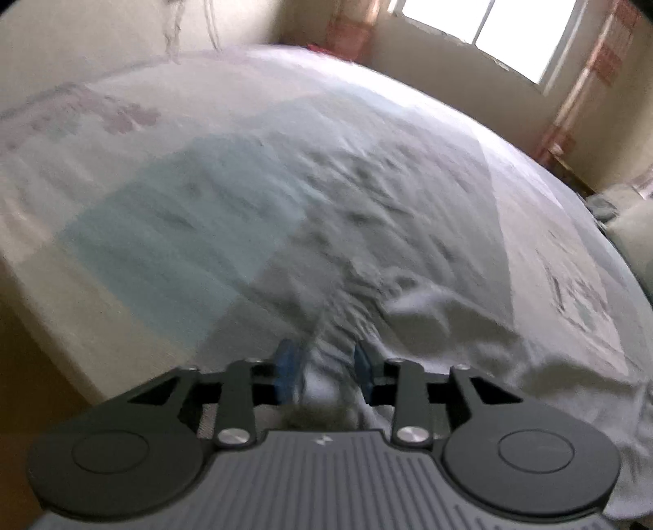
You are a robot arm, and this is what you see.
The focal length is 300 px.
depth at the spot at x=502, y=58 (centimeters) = 172.1
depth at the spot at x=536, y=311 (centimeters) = 30.6
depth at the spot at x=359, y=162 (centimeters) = 39.9
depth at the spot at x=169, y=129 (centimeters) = 33.4
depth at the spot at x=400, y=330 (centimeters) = 19.9
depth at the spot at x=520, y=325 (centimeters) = 27.4
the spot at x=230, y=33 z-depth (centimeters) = 141.8
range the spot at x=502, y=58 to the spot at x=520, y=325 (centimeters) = 270.4
